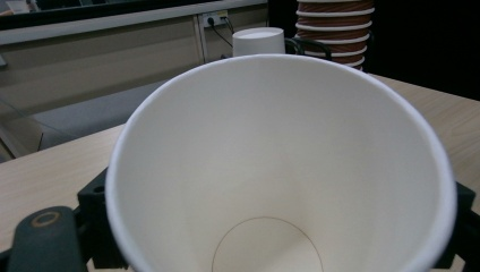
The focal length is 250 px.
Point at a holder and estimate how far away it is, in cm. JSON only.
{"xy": [308, 45], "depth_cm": 28.9}
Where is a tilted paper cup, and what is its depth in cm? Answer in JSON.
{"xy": [283, 170], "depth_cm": 12.2}
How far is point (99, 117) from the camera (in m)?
1.882
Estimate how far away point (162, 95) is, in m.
0.085
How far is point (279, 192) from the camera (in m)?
0.131
